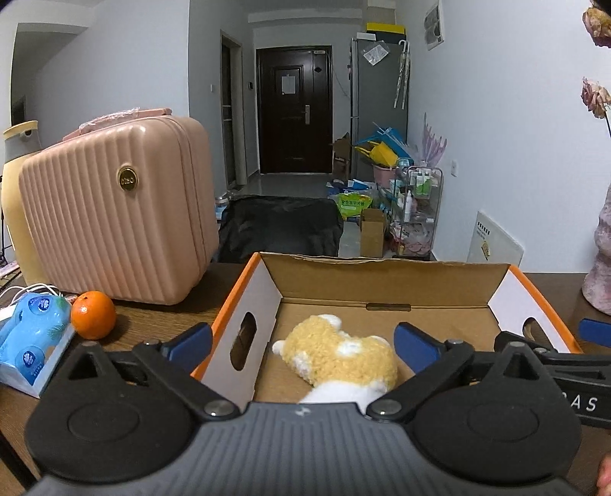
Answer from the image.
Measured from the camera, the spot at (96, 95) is 7ft away.
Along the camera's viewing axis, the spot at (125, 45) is 6ft out.
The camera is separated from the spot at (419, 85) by 6ft.
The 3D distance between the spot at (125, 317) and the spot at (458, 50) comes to 6ft.
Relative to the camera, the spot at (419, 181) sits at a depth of 5ft.
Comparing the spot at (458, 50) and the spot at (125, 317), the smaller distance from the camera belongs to the spot at (125, 317).
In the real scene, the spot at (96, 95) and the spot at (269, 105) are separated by 9ft, point to point.
